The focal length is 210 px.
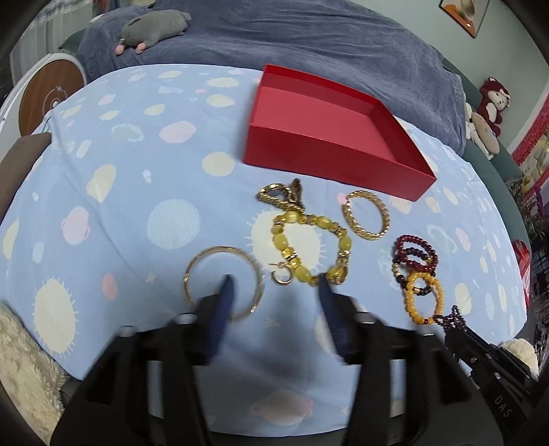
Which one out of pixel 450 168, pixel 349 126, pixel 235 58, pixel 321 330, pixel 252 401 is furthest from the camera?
pixel 235 58

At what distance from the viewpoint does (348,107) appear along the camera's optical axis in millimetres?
366

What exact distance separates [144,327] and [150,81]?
1.430ft

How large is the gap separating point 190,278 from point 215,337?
7.5 cm

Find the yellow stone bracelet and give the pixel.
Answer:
[311,247]

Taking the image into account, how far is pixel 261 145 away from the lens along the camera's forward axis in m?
0.190

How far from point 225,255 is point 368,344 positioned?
120 millimetres

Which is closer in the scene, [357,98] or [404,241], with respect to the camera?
[404,241]

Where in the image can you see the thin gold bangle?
(225, 283)

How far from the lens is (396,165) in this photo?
20.0cm

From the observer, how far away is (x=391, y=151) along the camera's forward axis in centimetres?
31.0

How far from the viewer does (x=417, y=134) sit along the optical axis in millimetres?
434

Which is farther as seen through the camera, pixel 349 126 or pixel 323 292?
pixel 349 126

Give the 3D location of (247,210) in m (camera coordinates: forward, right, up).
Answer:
(0.183, -0.024, 0.011)

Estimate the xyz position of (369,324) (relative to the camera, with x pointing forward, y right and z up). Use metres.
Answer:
(0.072, 0.038, -0.041)

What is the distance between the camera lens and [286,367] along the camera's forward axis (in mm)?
119

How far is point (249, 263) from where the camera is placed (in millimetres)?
157

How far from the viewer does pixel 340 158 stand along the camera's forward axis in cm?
20.0

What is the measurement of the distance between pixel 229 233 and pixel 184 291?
0.058 m
